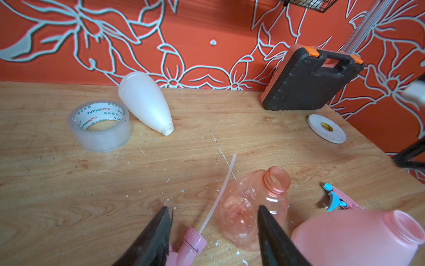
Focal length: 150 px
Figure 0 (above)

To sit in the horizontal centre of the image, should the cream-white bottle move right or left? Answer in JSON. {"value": "right"}
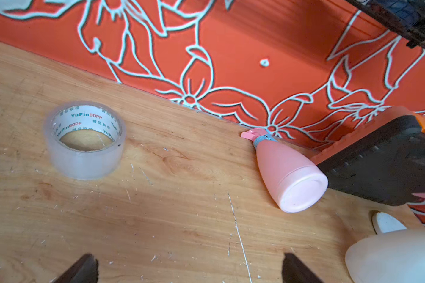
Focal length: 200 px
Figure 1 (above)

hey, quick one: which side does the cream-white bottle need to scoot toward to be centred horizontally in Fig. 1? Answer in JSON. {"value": "left"}
